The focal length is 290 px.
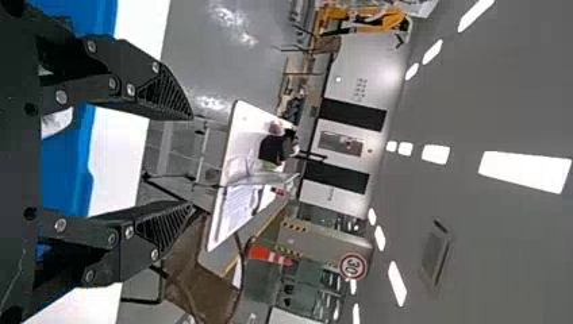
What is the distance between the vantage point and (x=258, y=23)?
3.174 meters

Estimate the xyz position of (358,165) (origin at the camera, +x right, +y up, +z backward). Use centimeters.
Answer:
(220.8, -14.9, -903.3)

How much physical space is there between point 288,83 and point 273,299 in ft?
23.435

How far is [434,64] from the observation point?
20.678 feet

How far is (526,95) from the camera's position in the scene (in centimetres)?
284.9

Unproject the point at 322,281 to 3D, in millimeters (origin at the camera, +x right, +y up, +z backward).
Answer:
(1128, -3895, -9373)

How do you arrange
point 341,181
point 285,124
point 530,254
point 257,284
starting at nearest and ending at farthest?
point 285,124 → point 530,254 → point 257,284 → point 341,181

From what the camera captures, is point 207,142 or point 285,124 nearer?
point 285,124

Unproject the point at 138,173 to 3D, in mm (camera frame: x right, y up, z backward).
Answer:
(-266, -23, -521)

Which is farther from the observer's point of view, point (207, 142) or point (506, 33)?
point (506, 33)

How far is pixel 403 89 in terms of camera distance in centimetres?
877.7

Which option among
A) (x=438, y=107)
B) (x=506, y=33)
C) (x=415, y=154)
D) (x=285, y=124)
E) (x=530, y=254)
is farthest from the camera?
(x=415, y=154)

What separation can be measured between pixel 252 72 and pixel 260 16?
0.590m

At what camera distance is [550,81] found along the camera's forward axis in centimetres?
256.5

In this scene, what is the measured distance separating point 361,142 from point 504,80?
5710 mm

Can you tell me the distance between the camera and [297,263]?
927.6cm

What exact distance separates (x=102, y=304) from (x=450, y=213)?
4143 mm

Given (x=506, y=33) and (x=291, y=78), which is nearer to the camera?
(x=506, y=33)

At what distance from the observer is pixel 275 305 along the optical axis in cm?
934.6

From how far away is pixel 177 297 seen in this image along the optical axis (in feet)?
5.041

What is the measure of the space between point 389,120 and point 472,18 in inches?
171.43

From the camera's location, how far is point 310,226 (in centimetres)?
777.6

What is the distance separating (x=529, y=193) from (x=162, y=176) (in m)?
2.883
